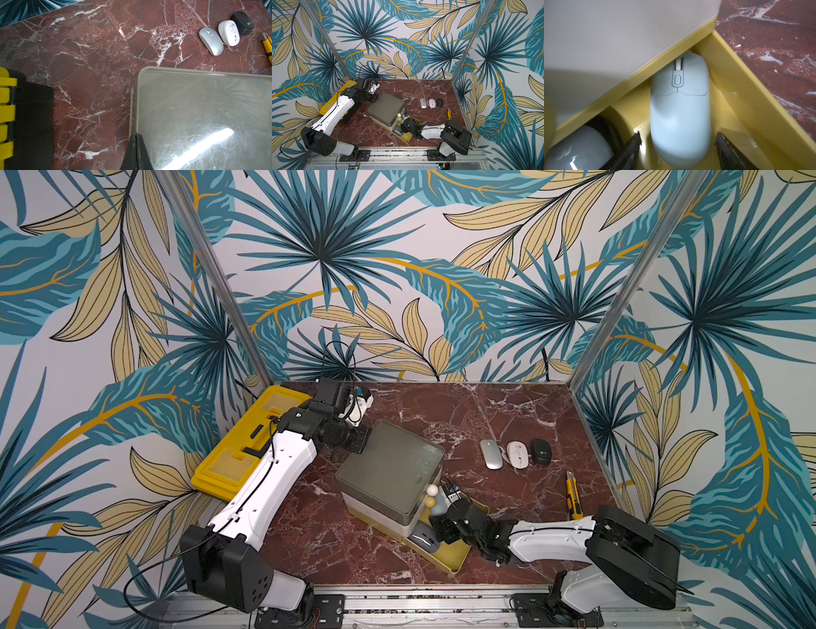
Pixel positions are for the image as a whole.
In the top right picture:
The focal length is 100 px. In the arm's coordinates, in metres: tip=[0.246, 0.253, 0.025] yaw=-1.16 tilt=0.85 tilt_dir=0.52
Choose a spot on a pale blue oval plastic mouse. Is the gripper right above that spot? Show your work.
Pale blue oval plastic mouse: pixel (680, 112)
Where the gripper would land: (678, 138)
Gap right in the image ≈ 0.005 m
Gap up in the image ≈ 0.021 m
Image right, in the arm's axes = (cos(yaw), sin(yaw)) = (cos(-1.16), sin(-1.16)) = (0.399, -0.917)
Image up, in the arm's axes = (-sin(yaw), cos(yaw)) = (0.917, 0.399)
Move = gap right * image right + gap up * image up = 0.005 * (0.399, -0.917) + 0.021 * (0.917, 0.399) = (0.021, 0.004) m
Goal = tip + move = (0.246, 0.253) + (0.021, 0.004) = (0.267, 0.257) m
Distance to move = sqrt(0.021^2 + 0.004^2) = 0.021 m
Lined up (within 0.02 m)? 0.021 >= 0.02, so no
